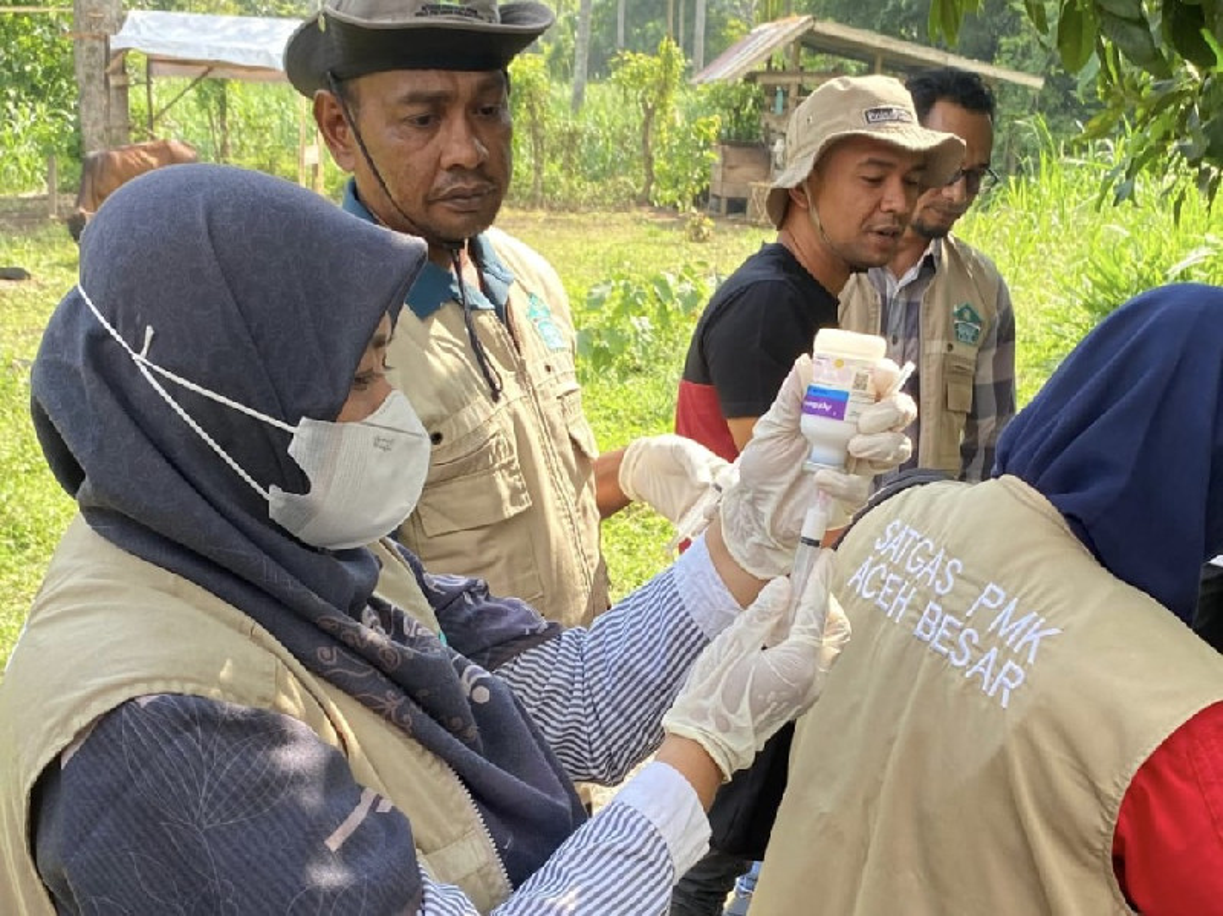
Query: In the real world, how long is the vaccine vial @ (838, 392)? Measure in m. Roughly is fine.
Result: 0.1 meters
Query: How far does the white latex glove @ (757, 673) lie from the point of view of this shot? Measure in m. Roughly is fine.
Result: 1.2 meters
